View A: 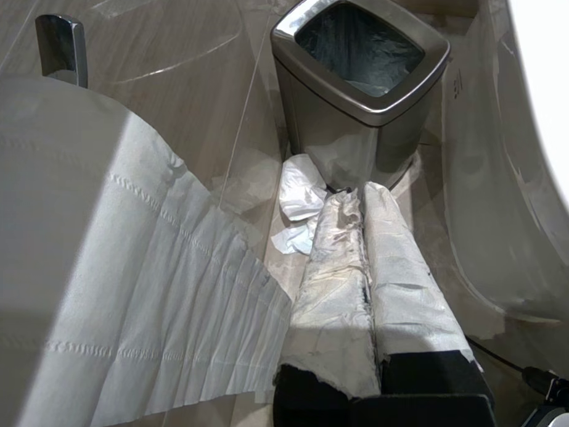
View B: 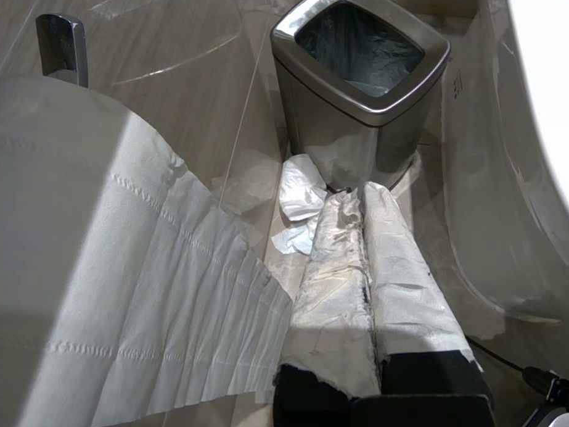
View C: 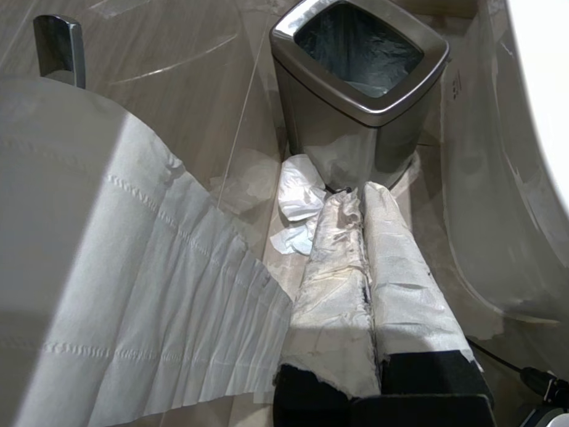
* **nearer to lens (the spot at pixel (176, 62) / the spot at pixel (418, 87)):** The spot at pixel (176, 62)
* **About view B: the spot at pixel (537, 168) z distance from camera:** 33.2 centimetres
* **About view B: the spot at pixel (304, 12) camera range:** 57.8 centimetres
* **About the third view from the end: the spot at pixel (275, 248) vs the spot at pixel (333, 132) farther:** The spot at pixel (275, 248)
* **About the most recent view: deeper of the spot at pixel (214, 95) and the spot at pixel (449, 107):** The spot at pixel (449, 107)
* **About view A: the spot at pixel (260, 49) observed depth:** 57.6 centimetres
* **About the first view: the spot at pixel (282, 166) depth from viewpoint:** 78.3 centimetres
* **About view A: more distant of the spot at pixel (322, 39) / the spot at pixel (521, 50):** The spot at pixel (322, 39)
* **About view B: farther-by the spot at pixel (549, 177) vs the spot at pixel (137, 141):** 19.1 centimetres
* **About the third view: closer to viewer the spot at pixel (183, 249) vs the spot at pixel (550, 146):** The spot at pixel (183, 249)
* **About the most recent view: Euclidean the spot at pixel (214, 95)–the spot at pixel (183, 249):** 28.9 centimetres
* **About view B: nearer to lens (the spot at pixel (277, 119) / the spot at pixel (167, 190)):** The spot at pixel (167, 190)
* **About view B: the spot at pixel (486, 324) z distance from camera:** 66.0 centimetres
